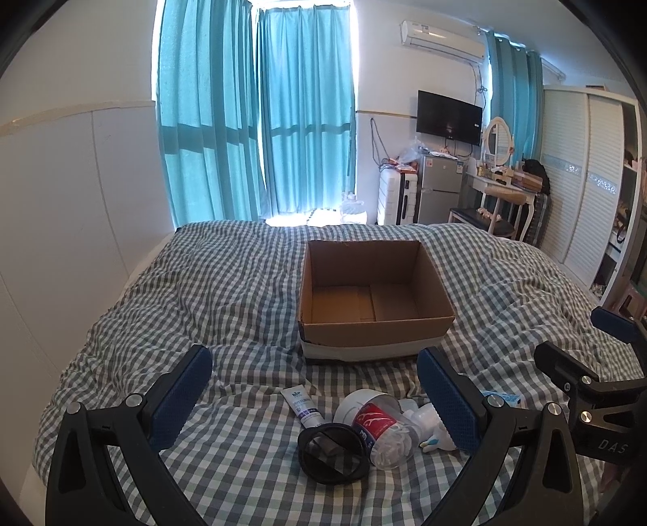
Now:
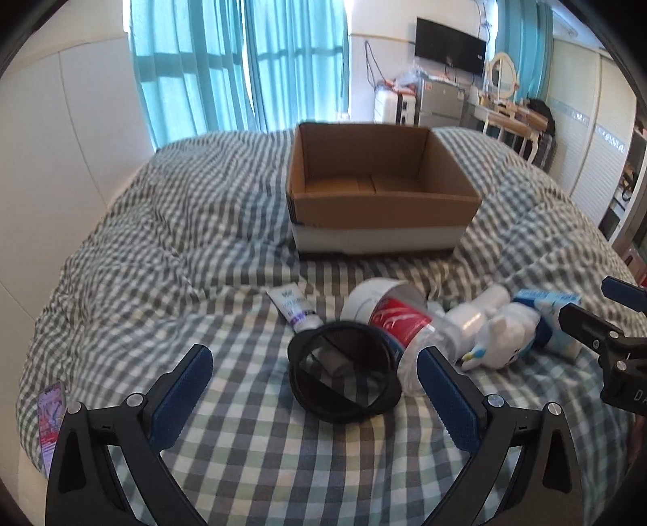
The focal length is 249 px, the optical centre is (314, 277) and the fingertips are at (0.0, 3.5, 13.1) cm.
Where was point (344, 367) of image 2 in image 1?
[336, 450]
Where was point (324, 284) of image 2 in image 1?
[325, 386]
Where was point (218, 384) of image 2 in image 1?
[248, 458]
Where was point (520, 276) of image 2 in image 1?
[485, 375]
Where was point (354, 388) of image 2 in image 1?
[342, 464]
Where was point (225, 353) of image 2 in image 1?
[251, 438]
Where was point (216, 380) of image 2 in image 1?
[247, 456]
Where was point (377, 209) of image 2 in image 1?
[368, 334]
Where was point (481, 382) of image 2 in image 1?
[434, 462]
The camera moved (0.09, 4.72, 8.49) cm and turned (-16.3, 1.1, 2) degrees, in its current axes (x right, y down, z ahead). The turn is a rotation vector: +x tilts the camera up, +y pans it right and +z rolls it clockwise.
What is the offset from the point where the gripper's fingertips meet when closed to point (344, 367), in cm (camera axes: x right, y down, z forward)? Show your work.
In image 1: (336, 450)
Lens distortion: too large to triangulate
Depth by eye ~ 18.1 cm
Right of the camera ~ 2.3 cm
Down from the camera ~ 6.9 cm
From the fingertips = (right, down, depth) - fingertips = (2.3, 6.9, 18.1) - (0.0, 3.5, 13.1) = (2.3, 3.4, 5.0) cm
Between the fingers? no
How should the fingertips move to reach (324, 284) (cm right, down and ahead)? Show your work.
In image 1: (325, 386)
Lens distortion: too large to triangulate
Depth by eye ~ 28.8 cm
Right of the camera = (x - centre x) * depth / focal length = (324 - 314) * 28.8 / 249 = 1.2 cm
Down from the camera = (y - centre y) * depth / focal length = (284 - 277) * 28.8 / 249 = 0.8 cm
From the fingertips = (right, down, depth) - fingertips = (1.2, 0.8, 28.8) - (0.0, 3.5, 13.1) = (1.2, -2.7, 15.7) cm
Between the fingers? no
